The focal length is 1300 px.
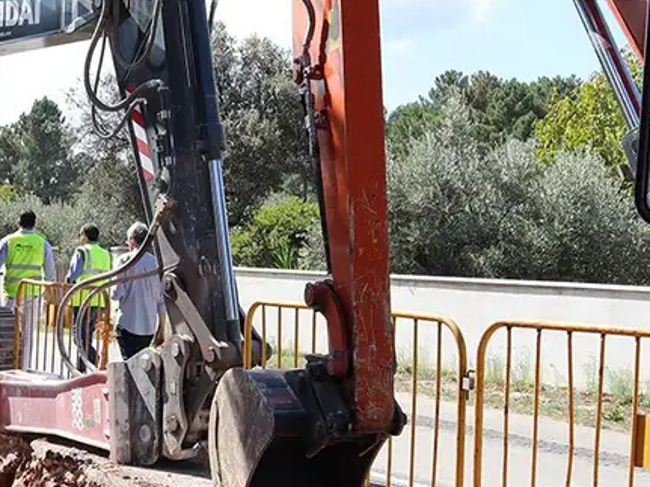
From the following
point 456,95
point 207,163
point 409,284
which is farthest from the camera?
point 456,95

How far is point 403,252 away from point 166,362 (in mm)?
15386

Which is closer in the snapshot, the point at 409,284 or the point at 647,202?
the point at 647,202

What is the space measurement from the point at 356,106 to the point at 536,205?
16.3m

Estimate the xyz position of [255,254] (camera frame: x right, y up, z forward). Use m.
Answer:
(-1.34, -0.20, 24.99)

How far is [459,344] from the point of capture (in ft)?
24.8

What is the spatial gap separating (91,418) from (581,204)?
48.3ft

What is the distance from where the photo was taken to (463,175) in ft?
73.1

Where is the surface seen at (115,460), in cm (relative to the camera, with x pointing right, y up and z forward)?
(-125, -131, 774)

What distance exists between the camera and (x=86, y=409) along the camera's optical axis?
8201 millimetres

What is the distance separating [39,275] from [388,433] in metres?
7.50

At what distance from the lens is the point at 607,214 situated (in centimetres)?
2158

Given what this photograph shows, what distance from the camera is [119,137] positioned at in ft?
26.5

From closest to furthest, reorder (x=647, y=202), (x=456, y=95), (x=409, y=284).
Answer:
(x=647, y=202) → (x=409, y=284) → (x=456, y=95)

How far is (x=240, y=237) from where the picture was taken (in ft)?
84.0

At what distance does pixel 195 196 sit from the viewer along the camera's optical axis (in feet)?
22.9

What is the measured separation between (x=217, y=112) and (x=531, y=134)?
159 feet

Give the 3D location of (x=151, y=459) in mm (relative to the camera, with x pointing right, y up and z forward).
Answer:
(-1012, -1264, 7576)

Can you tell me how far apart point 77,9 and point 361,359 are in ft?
11.7

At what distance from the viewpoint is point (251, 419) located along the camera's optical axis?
6.14m

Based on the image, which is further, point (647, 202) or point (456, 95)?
point (456, 95)

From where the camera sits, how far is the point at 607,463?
11.0 m
